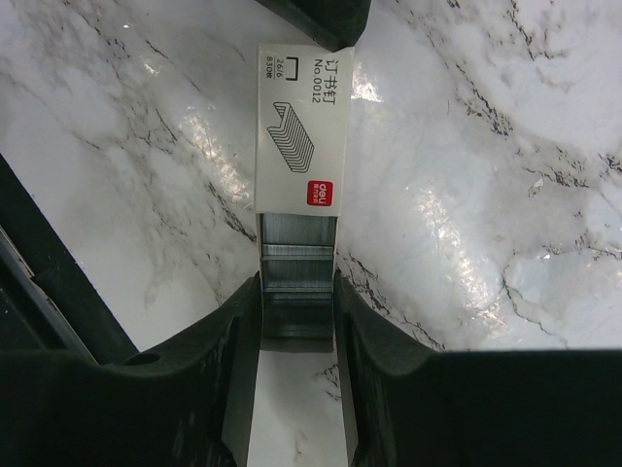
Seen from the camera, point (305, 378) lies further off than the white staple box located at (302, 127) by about 4 centimeters.
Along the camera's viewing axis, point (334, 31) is 11 centimeters out.
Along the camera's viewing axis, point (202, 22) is 14 centimeters out.
